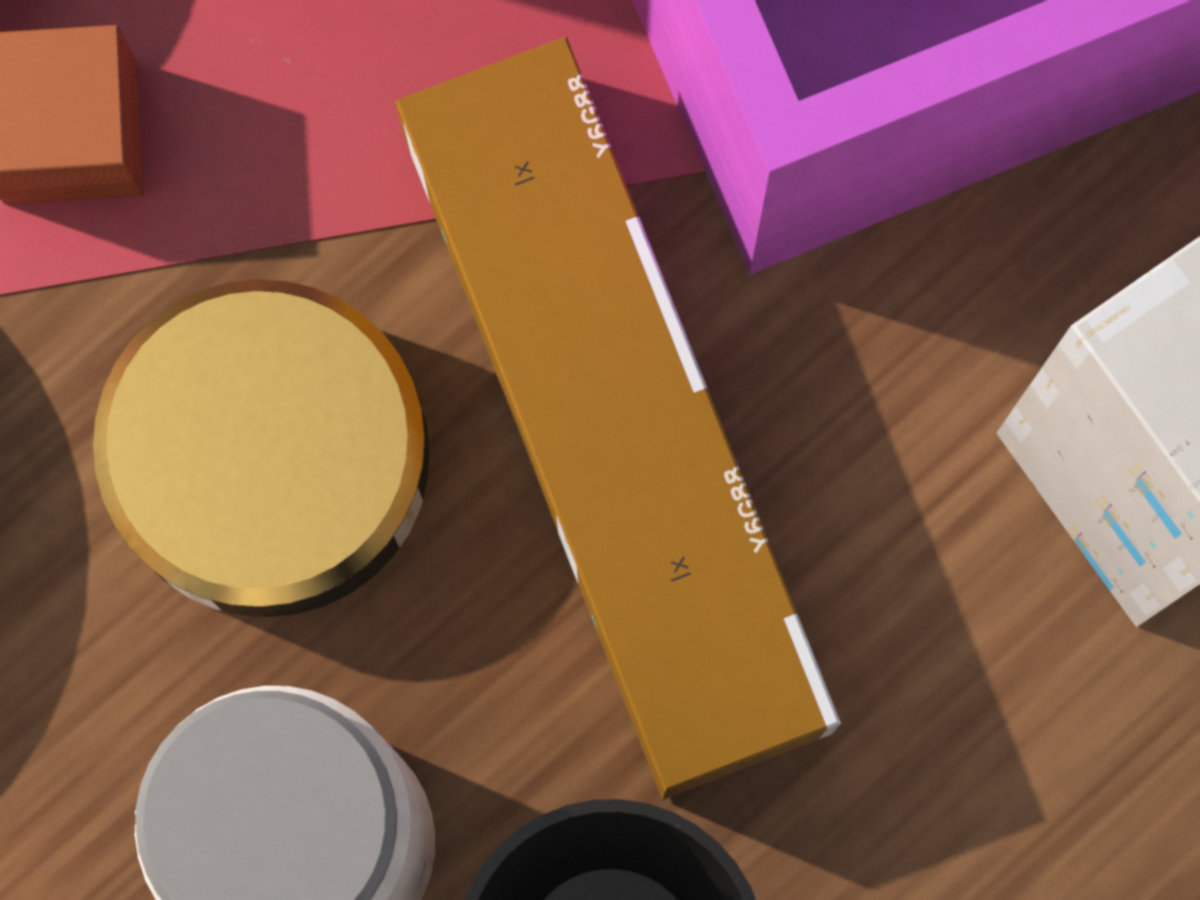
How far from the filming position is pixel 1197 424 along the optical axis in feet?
2.52

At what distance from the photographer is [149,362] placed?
2.926ft

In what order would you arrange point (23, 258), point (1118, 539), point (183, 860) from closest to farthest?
point (183, 860) < point (1118, 539) < point (23, 258)

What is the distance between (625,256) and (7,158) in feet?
0.53

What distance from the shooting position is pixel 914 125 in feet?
2.72

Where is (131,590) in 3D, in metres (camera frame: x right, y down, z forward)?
(-0.124, 0.037, 0.918)

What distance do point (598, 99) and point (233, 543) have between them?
159 millimetres

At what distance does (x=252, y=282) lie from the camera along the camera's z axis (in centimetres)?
89.8

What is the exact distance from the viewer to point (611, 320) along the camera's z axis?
888 millimetres

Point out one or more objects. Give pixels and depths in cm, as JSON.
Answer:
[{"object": "can", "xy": [262, 448], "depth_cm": 88.8}]

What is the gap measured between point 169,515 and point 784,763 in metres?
0.17

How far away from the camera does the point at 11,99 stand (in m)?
0.90

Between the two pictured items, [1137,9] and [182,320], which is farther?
[182,320]

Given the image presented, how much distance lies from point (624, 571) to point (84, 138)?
179mm

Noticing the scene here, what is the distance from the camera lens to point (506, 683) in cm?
91.4

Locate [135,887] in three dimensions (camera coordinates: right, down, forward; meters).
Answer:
(-0.121, 0.114, 0.906)

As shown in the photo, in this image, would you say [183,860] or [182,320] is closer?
[183,860]

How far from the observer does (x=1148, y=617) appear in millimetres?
893
